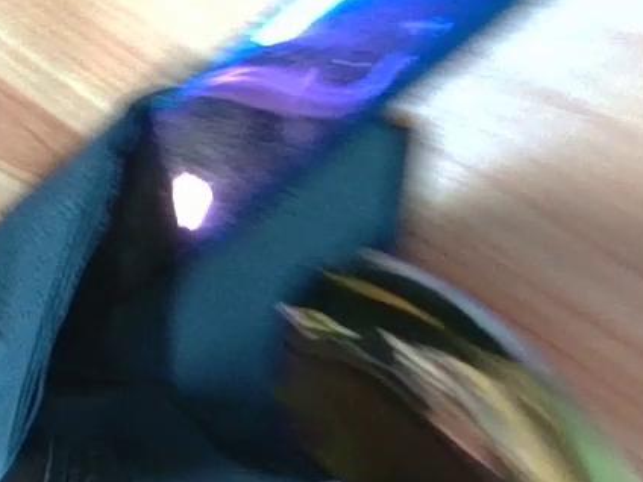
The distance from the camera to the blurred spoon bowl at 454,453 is 12 cm.
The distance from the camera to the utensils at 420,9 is 10 cm.
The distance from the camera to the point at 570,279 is 10 cm.
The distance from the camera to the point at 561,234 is 10 cm.
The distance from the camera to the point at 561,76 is 10 cm.
